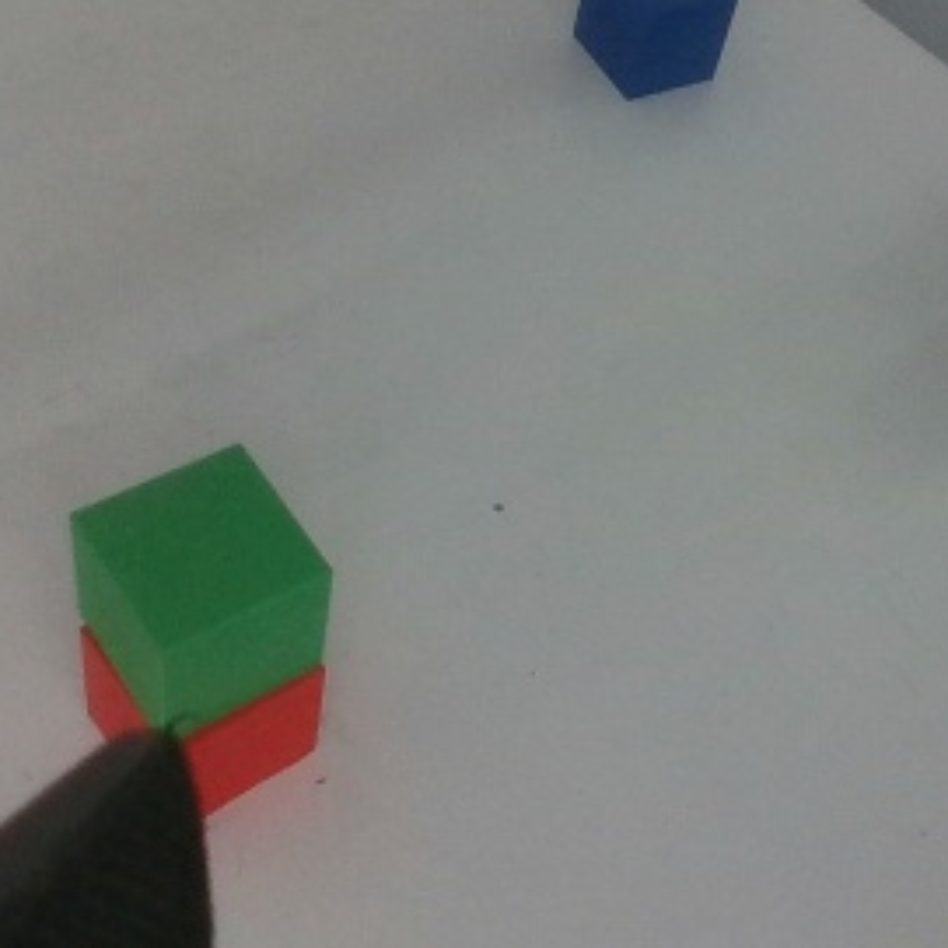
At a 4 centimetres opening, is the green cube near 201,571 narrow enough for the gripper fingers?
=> Nope
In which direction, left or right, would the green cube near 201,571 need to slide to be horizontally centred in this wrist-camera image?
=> right
